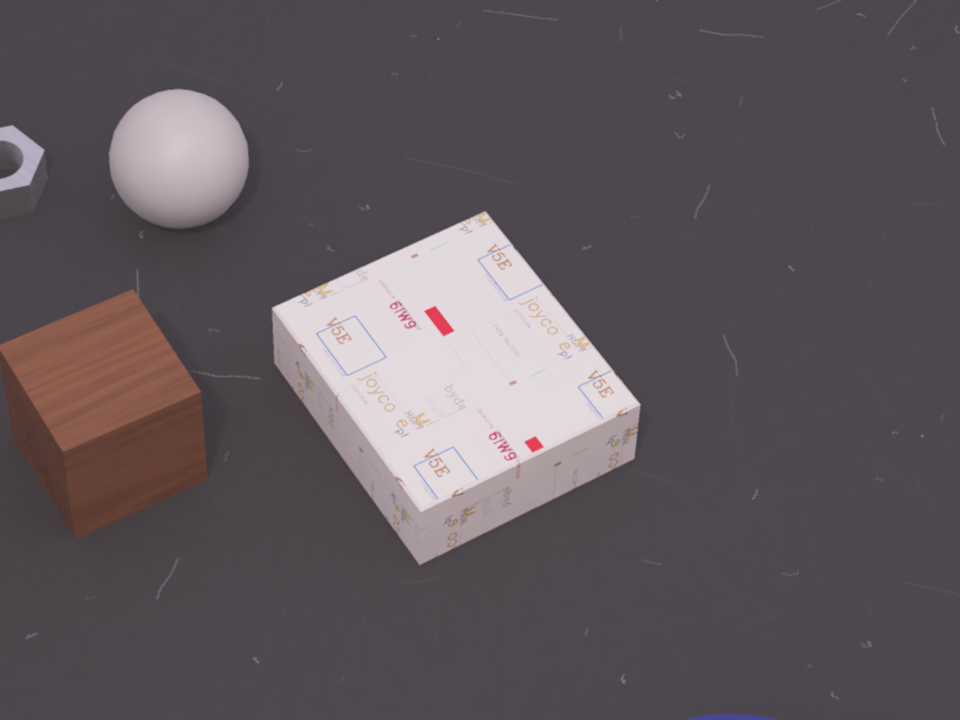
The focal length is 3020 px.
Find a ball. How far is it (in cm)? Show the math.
Location: (178, 159)
Endpoints: (129, 110), (227, 207)
Size in pixels = √((227 - 129)² + (207 - 110)²) = 138 px
Actual size ≈ 4.2 cm
Depth = focal length · actual size / size in pixels = 3020 · 4.2 / 138 = 91.9 cm
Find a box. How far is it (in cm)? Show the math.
Location: (454, 386)
Endpoints: (371, 264), (543, 503)
Size in pixels = √((543 - 371)² + (503 - 264)²) = 294 px
Actual size ≈ 8.9 cm
Depth = focal length · actual size / size in pixels = 3020 · 8.9 / 294 = 91.4 cm
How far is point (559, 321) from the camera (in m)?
0.887
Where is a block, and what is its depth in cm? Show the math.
Location: (104, 413)
Endpoints: (64, 318), (148, 506)
Size in pixels = √((148 - 64)² + (506 - 318)²) = 206 px
Actual size ≈ 6.0 cm
Depth = focal length · actual size / size in pixels = 3020 · 6.0 / 206 = 88.0 cm
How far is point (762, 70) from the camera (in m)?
0.990
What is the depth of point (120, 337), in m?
0.861
